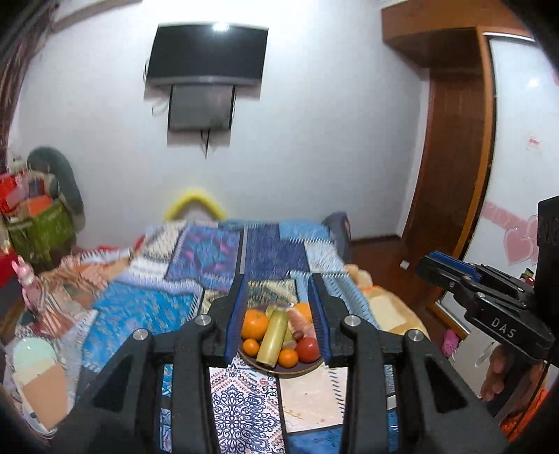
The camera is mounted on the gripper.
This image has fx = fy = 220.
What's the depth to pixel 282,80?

About 1.21 meters

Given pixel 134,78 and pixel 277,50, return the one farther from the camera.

Pixel 277,50

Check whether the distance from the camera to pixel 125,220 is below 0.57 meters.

No

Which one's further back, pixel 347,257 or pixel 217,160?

Pixel 347,257

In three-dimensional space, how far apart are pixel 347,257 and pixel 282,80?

About 1.39 meters

